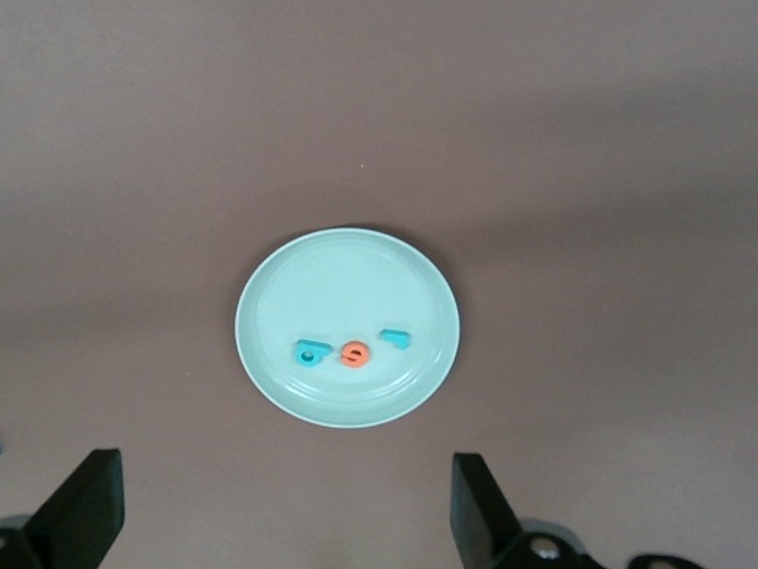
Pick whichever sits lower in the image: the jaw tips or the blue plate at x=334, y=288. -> The jaw tips.
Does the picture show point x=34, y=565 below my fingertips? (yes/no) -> Yes.
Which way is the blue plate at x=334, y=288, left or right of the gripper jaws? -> right
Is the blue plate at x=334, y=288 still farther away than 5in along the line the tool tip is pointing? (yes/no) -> Yes.
